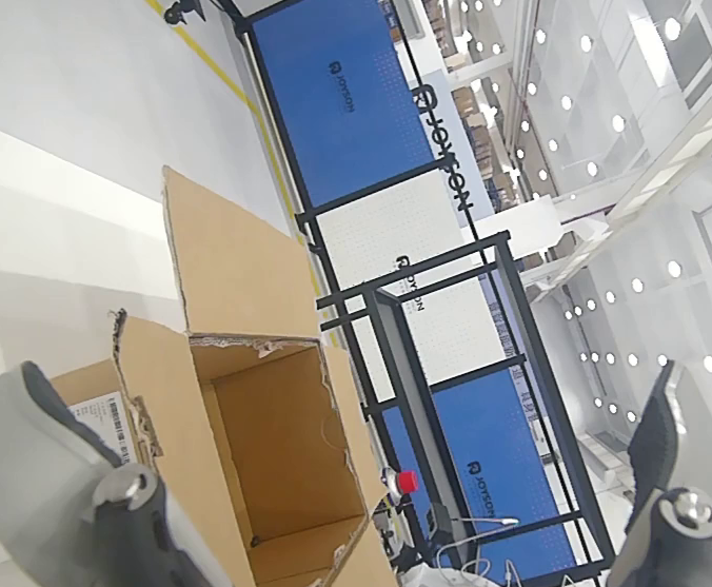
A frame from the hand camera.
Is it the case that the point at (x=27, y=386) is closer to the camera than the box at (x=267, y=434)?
Yes
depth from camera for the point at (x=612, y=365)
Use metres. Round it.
5.78 metres
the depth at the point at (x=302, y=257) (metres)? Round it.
0.65 metres
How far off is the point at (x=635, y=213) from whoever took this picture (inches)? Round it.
216 inches
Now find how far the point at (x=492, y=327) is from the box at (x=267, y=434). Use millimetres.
2858 millimetres
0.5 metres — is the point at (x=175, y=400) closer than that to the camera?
Yes
